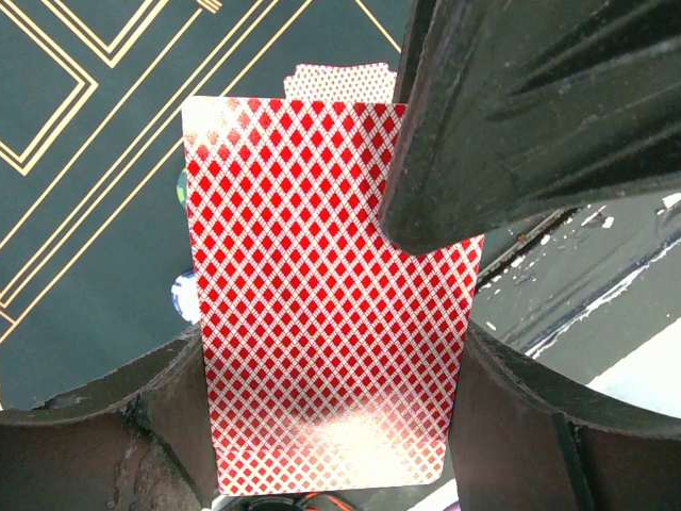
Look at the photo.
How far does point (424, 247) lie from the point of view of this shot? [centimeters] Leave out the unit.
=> 9
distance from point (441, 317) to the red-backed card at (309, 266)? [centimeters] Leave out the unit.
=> 3
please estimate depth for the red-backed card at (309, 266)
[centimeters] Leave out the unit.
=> 10
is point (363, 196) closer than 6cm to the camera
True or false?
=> false
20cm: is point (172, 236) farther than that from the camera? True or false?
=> true
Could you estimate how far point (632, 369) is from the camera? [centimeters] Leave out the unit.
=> 34
